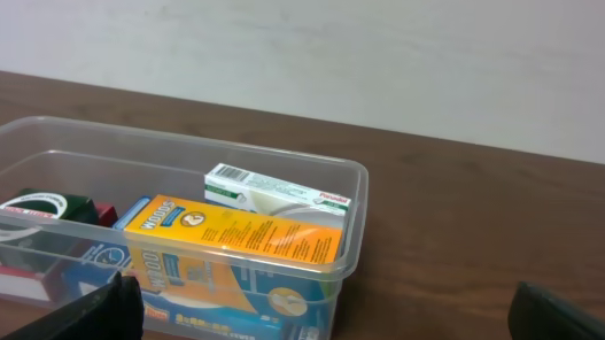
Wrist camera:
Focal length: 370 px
Is point column 243, row 68 nearer the camera than point column 157, row 226 is?
=> No
